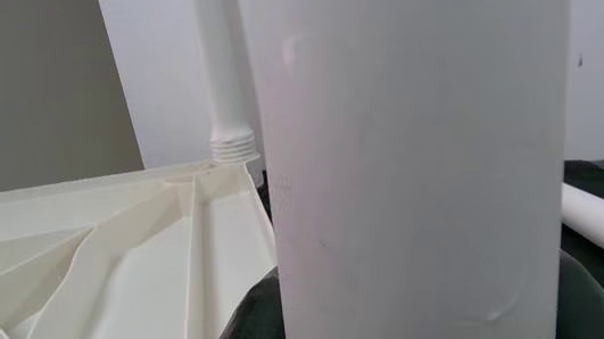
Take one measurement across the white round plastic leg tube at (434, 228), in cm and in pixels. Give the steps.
Real span ≈ 3.5 cm
Edges: (275, 228), (559, 228)
Span in pixels = 559 − 275 = 284 px
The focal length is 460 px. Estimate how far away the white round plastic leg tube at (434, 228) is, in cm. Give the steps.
Depth = focal length × real span ÷ span in pixels = 460 × 3.5 ÷ 284 = 5.7 cm
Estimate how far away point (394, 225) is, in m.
0.05
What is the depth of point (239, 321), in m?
0.06
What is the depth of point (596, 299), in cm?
6.4
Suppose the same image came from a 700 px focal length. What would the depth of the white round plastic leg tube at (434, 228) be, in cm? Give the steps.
Depth = focal length × real span ÷ span in pixels = 700 × 3.5 ÷ 284 = 8.6 cm
